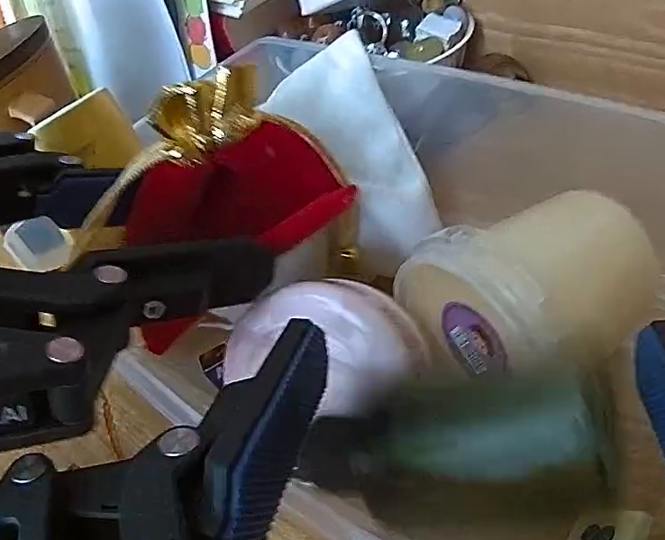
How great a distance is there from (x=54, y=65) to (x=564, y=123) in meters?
0.268

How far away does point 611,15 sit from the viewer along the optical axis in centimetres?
24.6

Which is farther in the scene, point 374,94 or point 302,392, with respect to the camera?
point 374,94

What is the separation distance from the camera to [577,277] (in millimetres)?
137

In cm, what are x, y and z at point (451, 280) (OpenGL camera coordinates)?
(3.2, -0.3, -14.7)

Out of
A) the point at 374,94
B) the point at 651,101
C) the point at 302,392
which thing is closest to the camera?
the point at 302,392

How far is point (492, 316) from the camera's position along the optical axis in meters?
0.140

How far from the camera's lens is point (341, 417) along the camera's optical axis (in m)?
0.149

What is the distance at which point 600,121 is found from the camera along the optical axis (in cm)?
16.9

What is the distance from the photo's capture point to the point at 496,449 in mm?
125

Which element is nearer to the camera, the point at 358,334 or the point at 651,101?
the point at 358,334

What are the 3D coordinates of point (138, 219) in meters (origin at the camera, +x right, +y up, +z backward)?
(-0.058, 0.013, -0.158)

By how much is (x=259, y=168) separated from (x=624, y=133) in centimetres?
12.2

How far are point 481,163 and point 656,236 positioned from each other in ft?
0.254

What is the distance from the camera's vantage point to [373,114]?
21.5cm

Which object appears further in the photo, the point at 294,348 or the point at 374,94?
the point at 374,94

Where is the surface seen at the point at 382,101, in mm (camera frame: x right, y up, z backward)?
(19, 68, -217)

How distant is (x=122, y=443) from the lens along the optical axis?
214 mm

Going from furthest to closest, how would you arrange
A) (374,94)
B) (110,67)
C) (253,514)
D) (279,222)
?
1. (110,67)
2. (374,94)
3. (279,222)
4. (253,514)

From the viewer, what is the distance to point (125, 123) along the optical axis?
203 millimetres

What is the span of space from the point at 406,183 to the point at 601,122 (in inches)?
3.07

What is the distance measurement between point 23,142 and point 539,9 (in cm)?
26.7

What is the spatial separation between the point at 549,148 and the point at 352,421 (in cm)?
12.2
